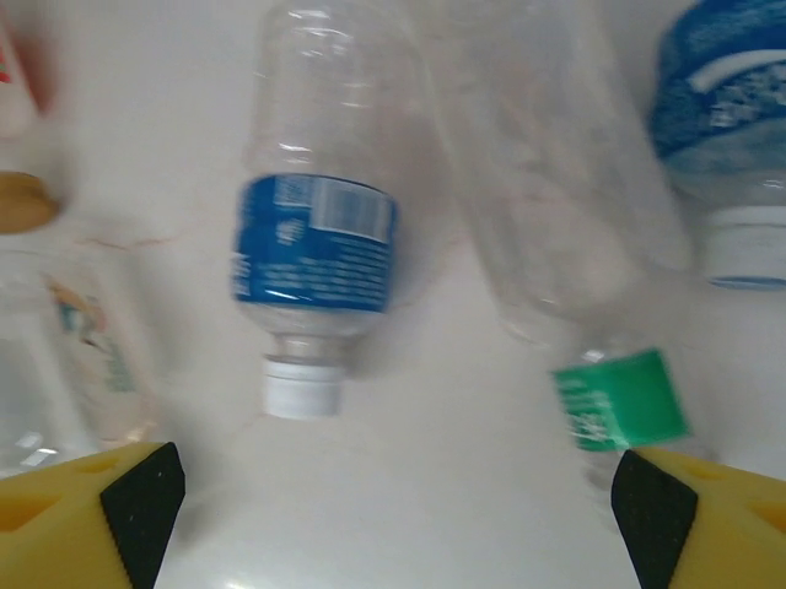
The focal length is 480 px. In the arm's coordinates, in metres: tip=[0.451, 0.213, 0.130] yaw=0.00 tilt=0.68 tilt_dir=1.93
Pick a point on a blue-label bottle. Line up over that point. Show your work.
Blue-label bottle: at (313, 238)
Spot straight below the gripper: (469, 417)
Offset right in the picture ≈ -0.046 m
Offset up in the picture ≈ 0.063 m
Picture right, in the arm's axes = (cos(yaw), sin(yaw)) = (cos(0.00), sin(0.00)) = (1.000, 0.000)
Picture up, in the arm's axes = (-sin(yaw), cos(yaw)) = (0.000, 1.000)
Move = offset right * picture right + offset up * picture up = -0.046 * (1.000, 0.000) + 0.063 * (0.000, 1.000) = (-0.046, 0.063) m
Goal = tip + move = (0.451, 0.213) + (-0.046, 0.063) = (0.405, 0.276) m
Distance to move = sqrt((-0.046)^2 + 0.063^2) = 0.078 m
Already lined up (within 0.02 m)? 0.078 >= 0.02, so no
